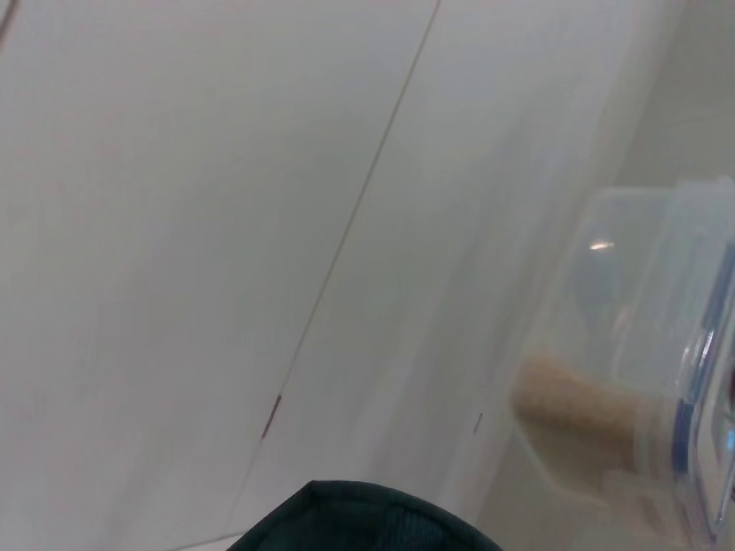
What is the depth separation between the spot at pixel x=56, y=512 and the spot at pixel x=238, y=332, the farther of the two? Reply in plain English. Roughly 10.1 centimeters.
Check which of the spot at pixel x=494, y=320 and the spot at pixel x=439, y=170 is farther from the camera. Reply in plain English. The spot at pixel x=494, y=320 is more distant.
For this image, is the camera closer to the spot at pixel x=79, y=114 or not, when compared with the spot at pixel x=333, y=274? Yep
distance camera the spot at pixel x=347, y=281
Reply in plain English. 68.5 centimeters from the camera.
